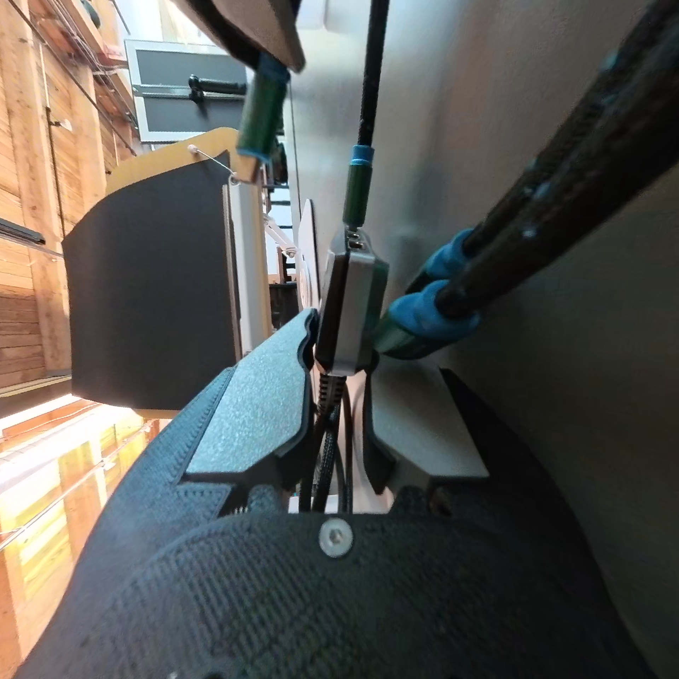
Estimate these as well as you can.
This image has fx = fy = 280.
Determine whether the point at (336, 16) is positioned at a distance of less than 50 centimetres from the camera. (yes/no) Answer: Yes
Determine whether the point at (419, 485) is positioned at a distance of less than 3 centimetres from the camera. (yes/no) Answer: No
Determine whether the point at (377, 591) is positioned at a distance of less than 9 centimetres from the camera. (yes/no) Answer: Yes
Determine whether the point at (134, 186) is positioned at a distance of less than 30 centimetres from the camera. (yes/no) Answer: No
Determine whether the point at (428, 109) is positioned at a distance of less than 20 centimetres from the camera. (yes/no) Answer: Yes
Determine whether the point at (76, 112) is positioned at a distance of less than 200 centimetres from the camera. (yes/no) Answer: No
